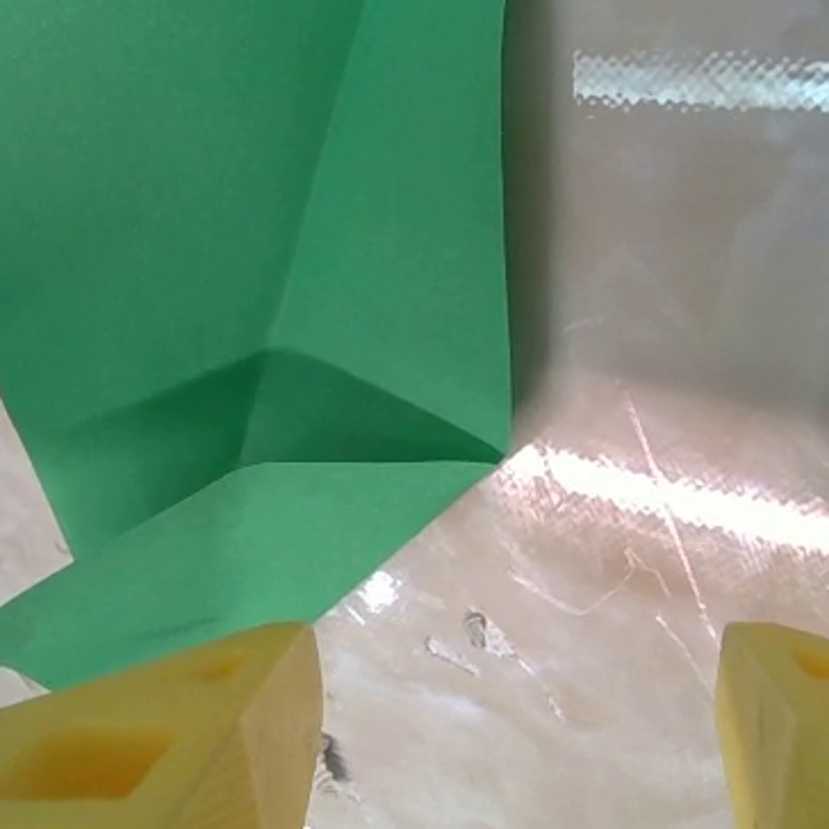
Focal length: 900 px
Operator: Is 20cm more than the distance from the fingertips to the green sheet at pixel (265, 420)? Format: JSON
Robot: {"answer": true}
